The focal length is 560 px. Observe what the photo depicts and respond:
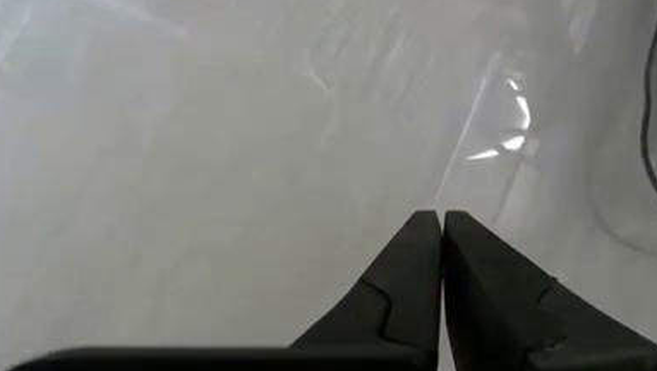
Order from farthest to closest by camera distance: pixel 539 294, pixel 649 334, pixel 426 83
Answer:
pixel 426 83 > pixel 649 334 > pixel 539 294

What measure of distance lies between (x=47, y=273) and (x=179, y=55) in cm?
13.5

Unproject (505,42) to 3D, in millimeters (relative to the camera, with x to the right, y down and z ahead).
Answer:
(98, -79, 294)

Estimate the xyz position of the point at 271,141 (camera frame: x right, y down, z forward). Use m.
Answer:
(-0.030, -0.024, 0.306)

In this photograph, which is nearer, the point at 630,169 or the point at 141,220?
the point at 630,169

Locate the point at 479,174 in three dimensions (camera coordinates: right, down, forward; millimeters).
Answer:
(79, -6, 283)

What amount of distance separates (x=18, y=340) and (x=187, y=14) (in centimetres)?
19.5

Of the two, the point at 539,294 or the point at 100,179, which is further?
the point at 100,179

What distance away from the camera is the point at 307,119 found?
30.5 centimetres

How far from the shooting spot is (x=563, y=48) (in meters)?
0.287

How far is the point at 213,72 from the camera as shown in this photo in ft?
1.048

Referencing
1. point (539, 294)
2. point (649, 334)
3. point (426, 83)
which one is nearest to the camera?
point (539, 294)

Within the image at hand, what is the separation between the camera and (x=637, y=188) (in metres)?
0.268

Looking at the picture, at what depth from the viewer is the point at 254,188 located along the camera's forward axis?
0.993 feet

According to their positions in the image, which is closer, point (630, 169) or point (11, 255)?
point (630, 169)

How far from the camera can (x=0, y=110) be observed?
0.337 metres

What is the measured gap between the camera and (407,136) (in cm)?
29.3

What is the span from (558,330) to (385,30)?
0.267m

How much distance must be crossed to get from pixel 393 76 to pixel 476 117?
51mm

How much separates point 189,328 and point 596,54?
258 millimetres

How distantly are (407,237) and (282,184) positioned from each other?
21.2cm

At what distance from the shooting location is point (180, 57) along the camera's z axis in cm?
32.5

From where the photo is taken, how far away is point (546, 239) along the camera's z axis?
27.2cm
